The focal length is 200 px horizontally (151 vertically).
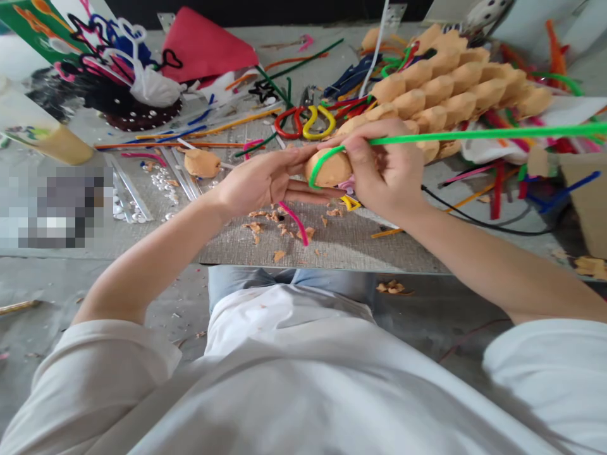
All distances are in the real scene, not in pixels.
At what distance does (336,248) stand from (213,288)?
454mm

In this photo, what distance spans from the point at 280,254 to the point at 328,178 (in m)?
0.145

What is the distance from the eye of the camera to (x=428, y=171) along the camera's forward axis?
35.7 centimetres

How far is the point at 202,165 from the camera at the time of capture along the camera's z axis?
270 mm

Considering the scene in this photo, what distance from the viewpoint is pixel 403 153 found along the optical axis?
0.177 m

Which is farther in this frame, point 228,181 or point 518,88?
point 518,88

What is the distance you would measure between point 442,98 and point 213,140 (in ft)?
1.281

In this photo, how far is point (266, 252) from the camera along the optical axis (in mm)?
274

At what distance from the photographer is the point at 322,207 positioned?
0.310m

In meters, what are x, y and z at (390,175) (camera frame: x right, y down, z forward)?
(0.077, -0.062, 0.194)

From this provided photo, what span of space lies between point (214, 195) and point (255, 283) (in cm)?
41.9

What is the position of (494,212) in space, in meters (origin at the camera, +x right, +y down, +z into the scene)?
(0.272, -0.029, 0.334)

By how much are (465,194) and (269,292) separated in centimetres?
43.0

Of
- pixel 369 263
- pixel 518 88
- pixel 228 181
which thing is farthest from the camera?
pixel 518 88

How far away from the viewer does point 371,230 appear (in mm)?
302

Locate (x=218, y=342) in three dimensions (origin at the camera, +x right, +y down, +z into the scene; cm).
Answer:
(-17.9, 31.9, 39.0)

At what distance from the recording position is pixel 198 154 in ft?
0.857

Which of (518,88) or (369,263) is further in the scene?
(518,88)

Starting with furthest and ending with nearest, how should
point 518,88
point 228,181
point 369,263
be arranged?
point 518,88 → point 369,263 → point 228,181

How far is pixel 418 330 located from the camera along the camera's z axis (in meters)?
1.127

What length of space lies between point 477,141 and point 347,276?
16.25 inches

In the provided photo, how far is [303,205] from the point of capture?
1.019 ft
